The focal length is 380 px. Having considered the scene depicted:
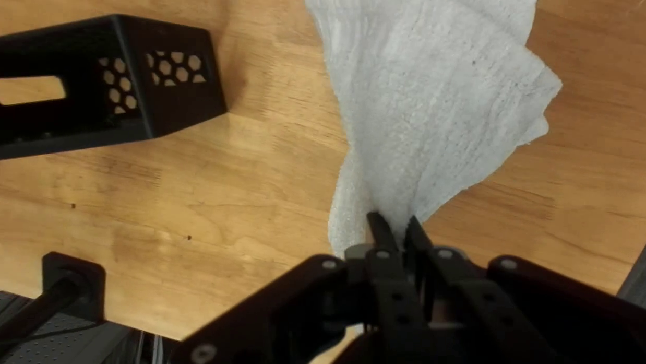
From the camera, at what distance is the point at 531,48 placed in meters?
0.333

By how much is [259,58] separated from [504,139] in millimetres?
264

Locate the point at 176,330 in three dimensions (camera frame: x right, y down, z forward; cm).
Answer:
(-18.6, 18.8, 48.2)

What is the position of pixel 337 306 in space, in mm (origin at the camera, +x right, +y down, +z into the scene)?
(5, 39, 120)

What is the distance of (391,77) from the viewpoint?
158mm

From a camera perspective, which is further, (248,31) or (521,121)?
(248,31)

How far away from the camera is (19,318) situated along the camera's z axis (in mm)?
392

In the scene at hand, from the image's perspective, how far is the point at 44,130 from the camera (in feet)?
1.036

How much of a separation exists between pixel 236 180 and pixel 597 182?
356 millimetres

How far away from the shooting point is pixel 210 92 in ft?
1.152

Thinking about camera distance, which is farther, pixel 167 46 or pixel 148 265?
pixel 148 265

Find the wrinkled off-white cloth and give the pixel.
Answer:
(415, 100)

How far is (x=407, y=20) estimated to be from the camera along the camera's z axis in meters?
0.156

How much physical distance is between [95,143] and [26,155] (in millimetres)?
58

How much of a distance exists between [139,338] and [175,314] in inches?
45.40

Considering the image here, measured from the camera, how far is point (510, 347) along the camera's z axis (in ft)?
0.256

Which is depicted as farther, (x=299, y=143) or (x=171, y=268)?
(x=171, y=268)

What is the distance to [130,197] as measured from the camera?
43.1 cm
